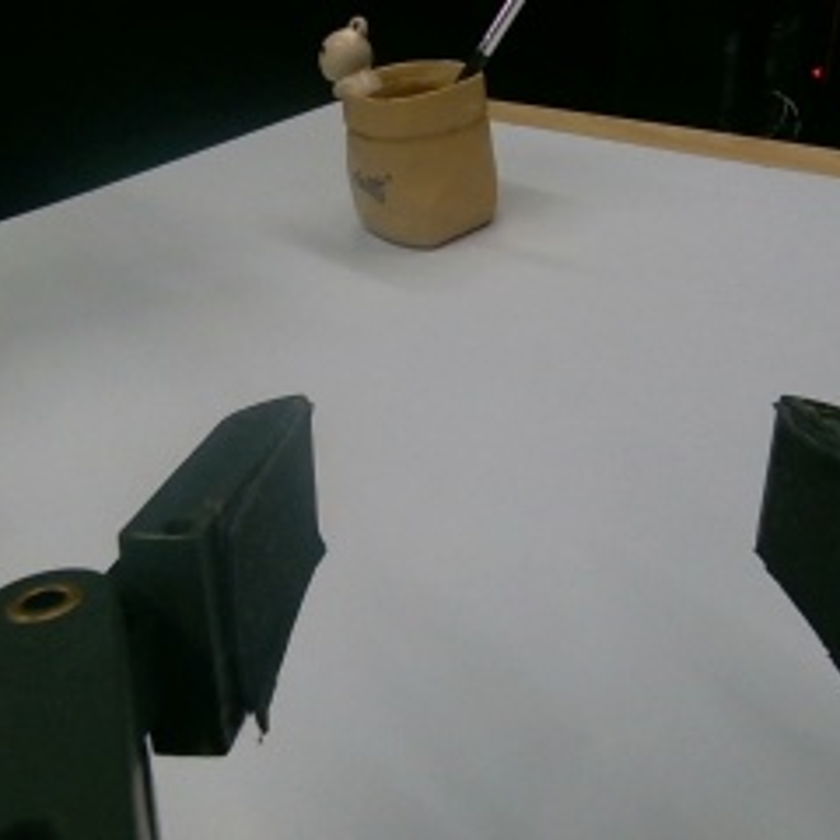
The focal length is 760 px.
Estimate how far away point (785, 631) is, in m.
0.188
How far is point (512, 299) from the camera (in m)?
0.344
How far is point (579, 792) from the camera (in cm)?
16.3
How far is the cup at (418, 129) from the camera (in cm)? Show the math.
Actual size: about 7.0 cm
Opposite edges: (348, 137), (487, 123)
Apparent size = sqrt((487 - 348)^2 + (137 - 123)^2) = 140 px
Depth = focal length * actual size / apparent size = 760 * 7.0 / 140 = 38.0 cm
